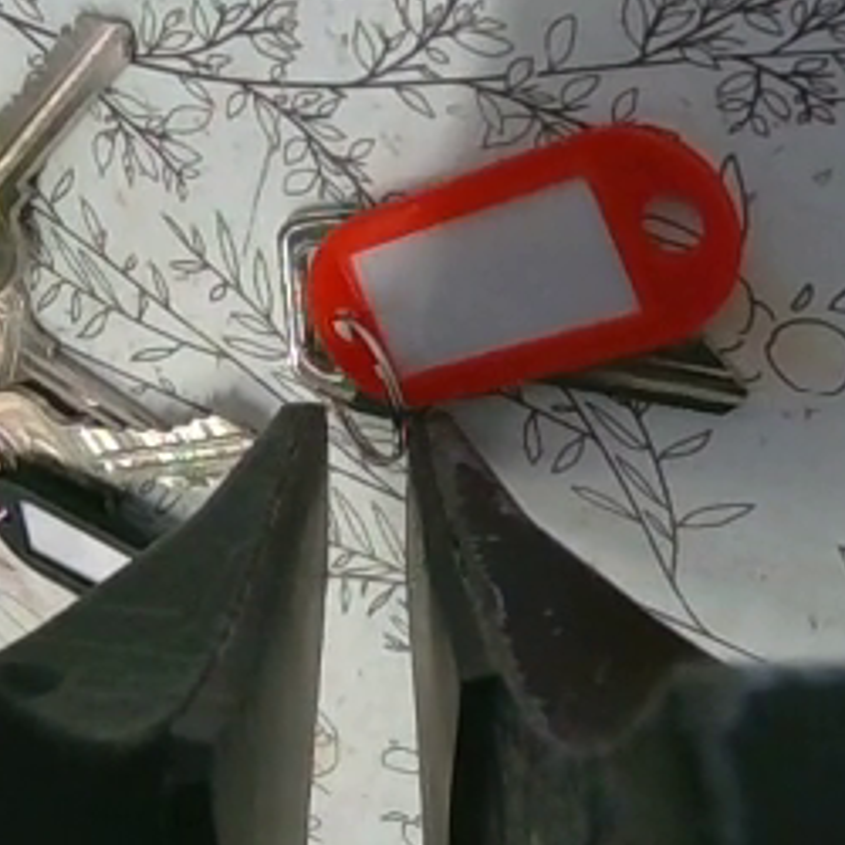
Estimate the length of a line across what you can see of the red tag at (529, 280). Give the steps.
Physical span: about 2.2 cm
Opposite edges: (491, 167), (560, 372)
Span in pixels = sqrt((560 - 491)^2 + (372 - 167)^2) = 216 px
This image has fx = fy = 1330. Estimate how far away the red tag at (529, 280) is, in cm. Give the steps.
Distance = focal length * physical span / span in pixels = 1330 * 2.2 / 216 = 13.5 cm
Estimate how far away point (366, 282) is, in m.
0.141
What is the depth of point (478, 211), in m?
0.132
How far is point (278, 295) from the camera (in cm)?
15.4
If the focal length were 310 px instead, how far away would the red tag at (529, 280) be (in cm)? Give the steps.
Distance = focal length * physical span / span in pixels = 310 * 2.2 / 216 = 3.2 cm
